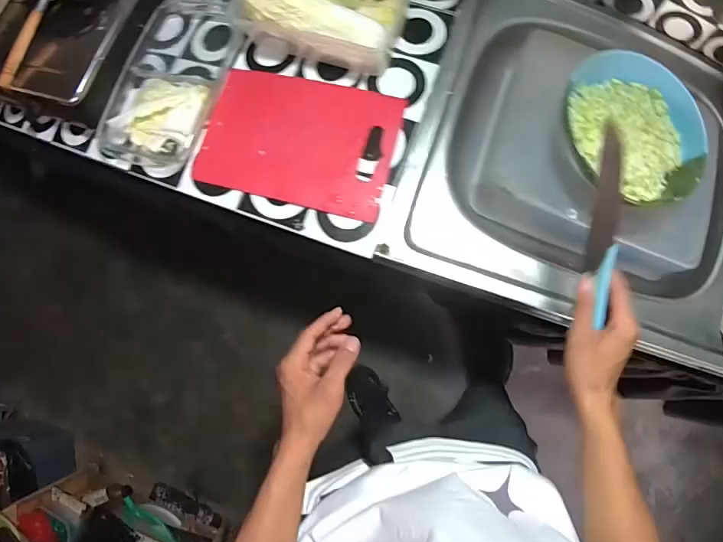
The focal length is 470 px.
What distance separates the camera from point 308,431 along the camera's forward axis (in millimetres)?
440

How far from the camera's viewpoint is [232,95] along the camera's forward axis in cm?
65.9

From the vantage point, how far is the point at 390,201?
2.040 ft

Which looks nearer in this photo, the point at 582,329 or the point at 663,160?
the point at 582,329

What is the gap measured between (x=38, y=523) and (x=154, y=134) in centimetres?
112.7

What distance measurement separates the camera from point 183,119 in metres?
0.616

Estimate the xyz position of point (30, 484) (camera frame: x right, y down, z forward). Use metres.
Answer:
(-1.046, 0.699, 1.112)

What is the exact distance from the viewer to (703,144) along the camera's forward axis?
475 millimetres

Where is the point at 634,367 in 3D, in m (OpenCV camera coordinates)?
(0.487, 0.181, 0.732)

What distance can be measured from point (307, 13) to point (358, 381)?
1052 mm

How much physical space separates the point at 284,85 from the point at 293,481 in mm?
533

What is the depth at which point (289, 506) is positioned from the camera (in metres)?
0.417

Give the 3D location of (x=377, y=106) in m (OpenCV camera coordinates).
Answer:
(0.022, -0.229, 0.632)

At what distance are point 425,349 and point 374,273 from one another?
278 millimetres

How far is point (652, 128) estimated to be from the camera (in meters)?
0.512

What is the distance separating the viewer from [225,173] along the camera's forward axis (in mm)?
646

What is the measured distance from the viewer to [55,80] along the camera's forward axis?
1.901 ft

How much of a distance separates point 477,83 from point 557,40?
0.141 m

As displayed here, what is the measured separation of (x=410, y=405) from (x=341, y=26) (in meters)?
1.135
